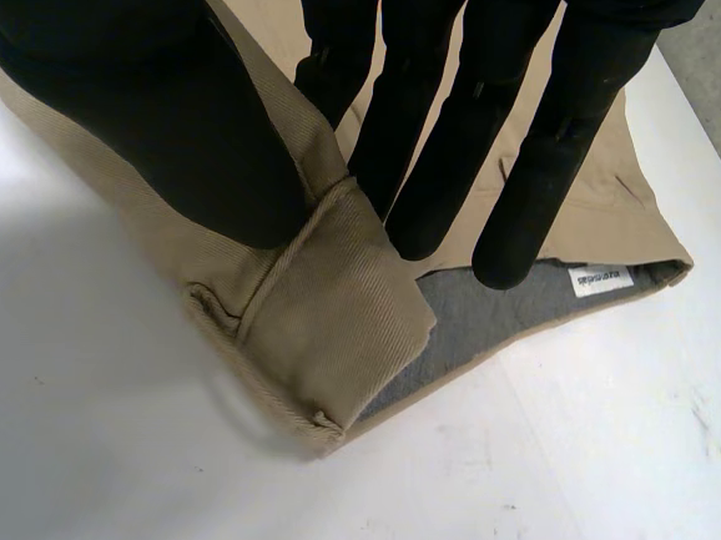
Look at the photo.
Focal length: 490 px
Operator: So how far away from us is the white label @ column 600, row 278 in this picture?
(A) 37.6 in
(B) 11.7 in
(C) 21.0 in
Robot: (B)
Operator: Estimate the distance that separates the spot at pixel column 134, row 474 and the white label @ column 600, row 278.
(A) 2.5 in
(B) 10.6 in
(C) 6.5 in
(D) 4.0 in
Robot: (B)
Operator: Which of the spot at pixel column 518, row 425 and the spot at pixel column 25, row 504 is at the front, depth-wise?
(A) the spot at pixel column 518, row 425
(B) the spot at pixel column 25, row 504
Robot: (B)
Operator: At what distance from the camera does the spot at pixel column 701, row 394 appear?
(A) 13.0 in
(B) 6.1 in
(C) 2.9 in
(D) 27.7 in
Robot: (A)
